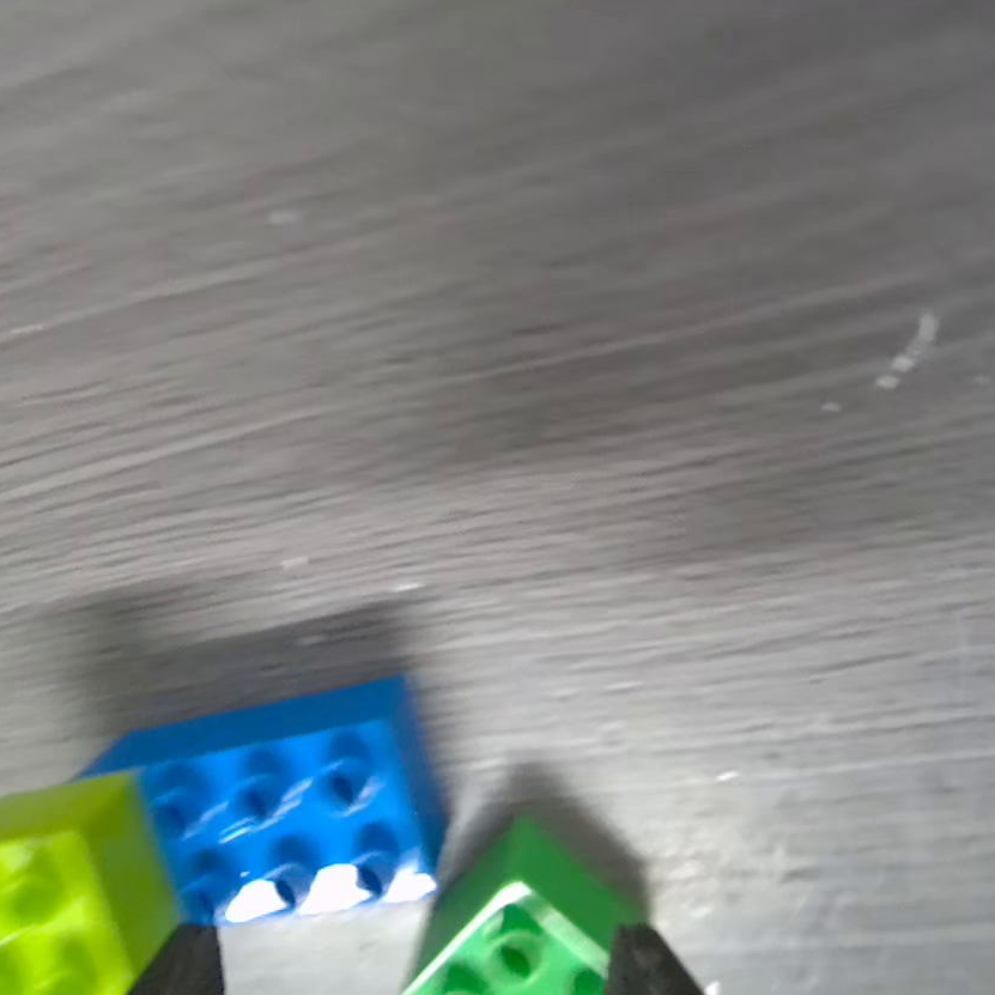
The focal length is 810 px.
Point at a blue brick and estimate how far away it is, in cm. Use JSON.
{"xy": [295, 800], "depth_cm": 14.1}
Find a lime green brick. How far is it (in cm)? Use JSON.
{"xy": [47, 909], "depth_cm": 13.0}
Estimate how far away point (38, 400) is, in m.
0.159
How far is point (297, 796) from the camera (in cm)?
14.1
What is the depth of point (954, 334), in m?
0.122
